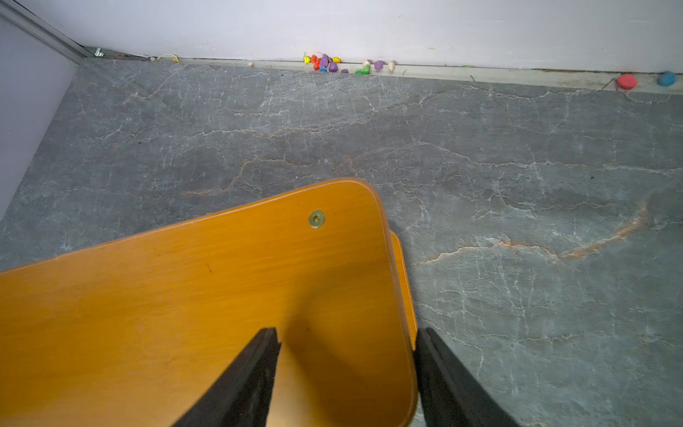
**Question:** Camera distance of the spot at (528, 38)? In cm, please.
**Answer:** 21.0 cm.

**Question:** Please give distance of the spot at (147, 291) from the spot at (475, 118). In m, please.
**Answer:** 0.295 m.

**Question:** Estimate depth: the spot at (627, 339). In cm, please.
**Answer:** 18.1 cm.

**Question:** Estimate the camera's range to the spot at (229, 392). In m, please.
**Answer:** 0.066 m.

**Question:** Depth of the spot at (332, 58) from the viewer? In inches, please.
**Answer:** 12.4 in.

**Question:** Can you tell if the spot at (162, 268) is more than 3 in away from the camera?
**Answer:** Yep.

